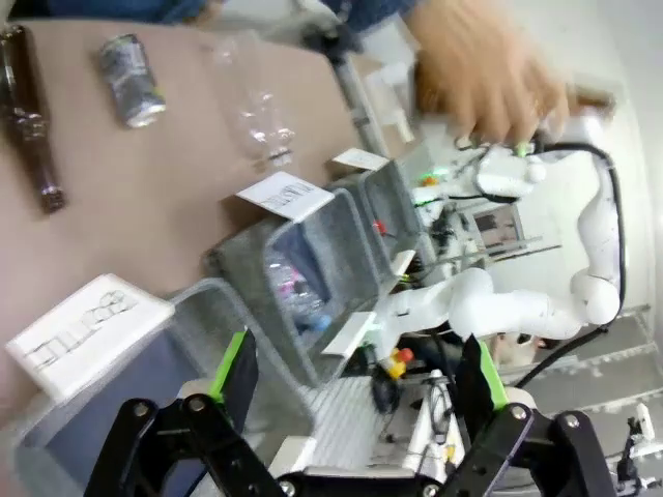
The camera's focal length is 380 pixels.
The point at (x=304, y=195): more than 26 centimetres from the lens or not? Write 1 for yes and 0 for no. 1
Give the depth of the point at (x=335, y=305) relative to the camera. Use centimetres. 69.3 centimetres
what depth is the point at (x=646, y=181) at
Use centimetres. 257.6 centimetres
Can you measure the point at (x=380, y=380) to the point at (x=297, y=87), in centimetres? 85.8 centimetres
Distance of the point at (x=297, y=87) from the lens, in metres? 0.793 metres
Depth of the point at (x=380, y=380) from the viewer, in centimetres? 110.5 centimetres
